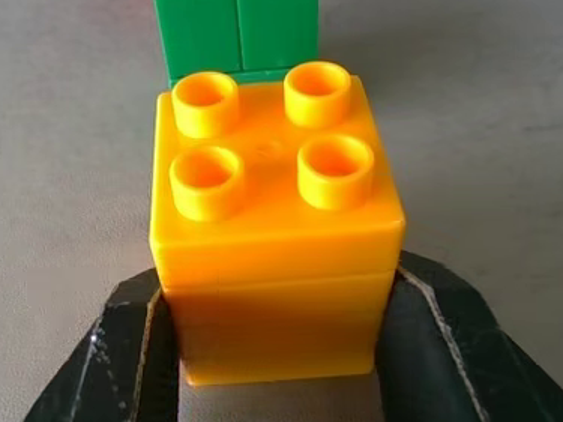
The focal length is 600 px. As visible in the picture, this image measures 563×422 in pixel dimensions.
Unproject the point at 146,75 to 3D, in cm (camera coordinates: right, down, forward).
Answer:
(-3.5, -3.5, 15.2)

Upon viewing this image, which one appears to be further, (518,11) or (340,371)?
(518,11)

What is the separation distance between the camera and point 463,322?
0.072 meters

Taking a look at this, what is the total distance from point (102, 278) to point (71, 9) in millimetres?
103

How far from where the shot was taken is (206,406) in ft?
0.298

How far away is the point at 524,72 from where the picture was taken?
149mm

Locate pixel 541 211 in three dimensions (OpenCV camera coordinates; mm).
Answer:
(50, 0, 120)

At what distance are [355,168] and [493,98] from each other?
3.08 inches

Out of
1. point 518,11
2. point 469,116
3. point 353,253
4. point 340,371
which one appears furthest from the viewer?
point 518,11

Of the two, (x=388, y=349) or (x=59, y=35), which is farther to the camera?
(x=59, y=35)

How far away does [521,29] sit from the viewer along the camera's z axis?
0.161m

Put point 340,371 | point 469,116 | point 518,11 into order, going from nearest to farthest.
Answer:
point 340,371, point 469,116, point 518,11

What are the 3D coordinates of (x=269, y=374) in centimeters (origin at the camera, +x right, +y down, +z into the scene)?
(-0.2, 2.6, 9.4)

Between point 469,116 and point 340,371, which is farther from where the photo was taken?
point 469,116

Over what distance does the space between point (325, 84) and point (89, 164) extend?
0.064 m

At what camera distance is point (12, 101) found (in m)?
0.148

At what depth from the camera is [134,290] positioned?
0.277ft

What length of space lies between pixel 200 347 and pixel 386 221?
3.7cm

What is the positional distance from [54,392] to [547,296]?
80 millimetres

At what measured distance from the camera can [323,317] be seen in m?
0.087

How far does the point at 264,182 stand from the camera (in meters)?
0.080

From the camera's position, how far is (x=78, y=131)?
139 mm

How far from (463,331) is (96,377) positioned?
0.043 metres
